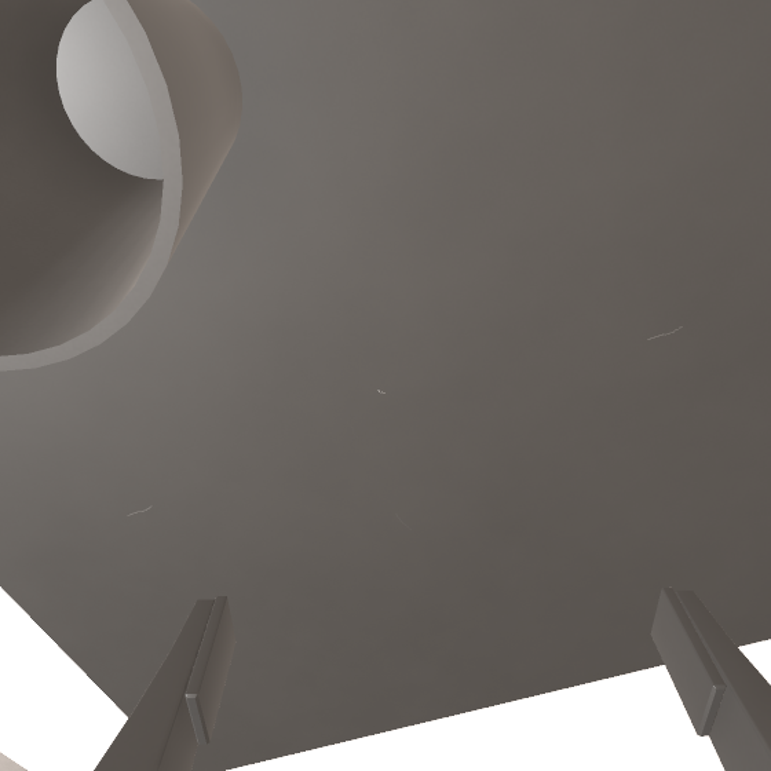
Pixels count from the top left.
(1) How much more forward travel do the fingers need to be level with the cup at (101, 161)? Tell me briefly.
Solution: Around 0.102 m to go.
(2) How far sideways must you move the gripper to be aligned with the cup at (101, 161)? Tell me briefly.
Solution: Roughly 0.101 m to the left.
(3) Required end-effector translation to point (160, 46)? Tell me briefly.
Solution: 0.047 m to the left, 0.113 m up and 0.008 m forward.
